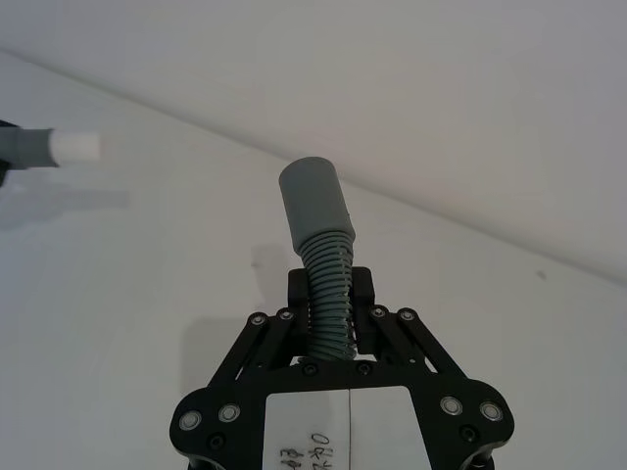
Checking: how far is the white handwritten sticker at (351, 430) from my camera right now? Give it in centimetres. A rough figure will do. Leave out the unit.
10
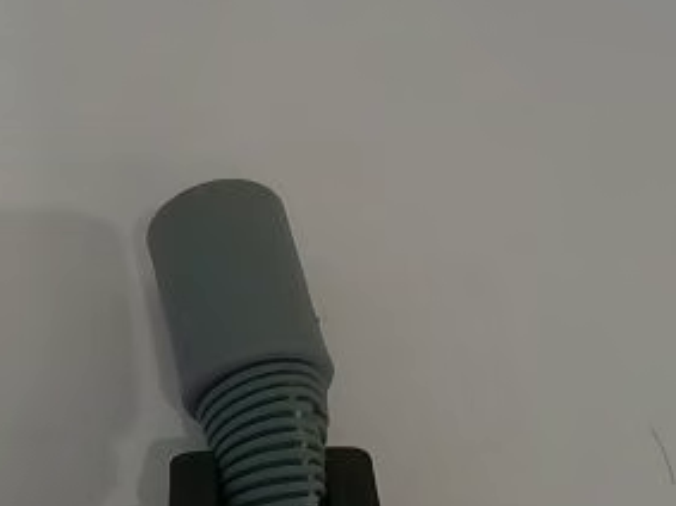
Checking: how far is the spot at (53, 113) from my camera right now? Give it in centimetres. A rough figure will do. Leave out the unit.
23
